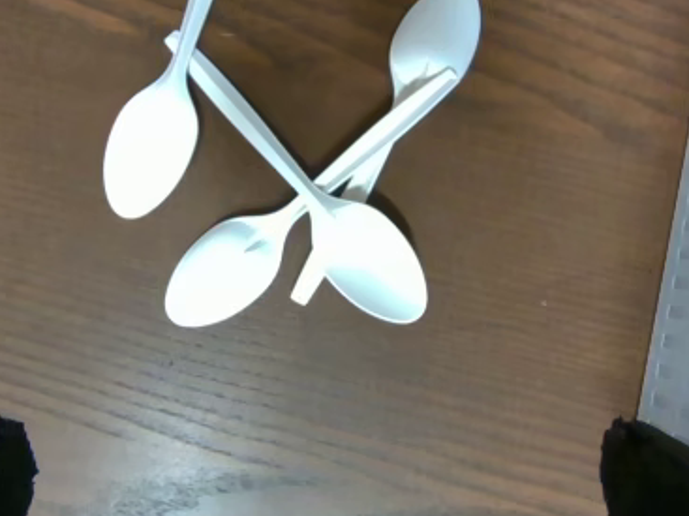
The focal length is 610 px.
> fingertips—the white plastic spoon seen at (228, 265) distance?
18.1 centimeters.
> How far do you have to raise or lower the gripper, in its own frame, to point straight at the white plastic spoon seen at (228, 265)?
Down 5.9 centimeters.
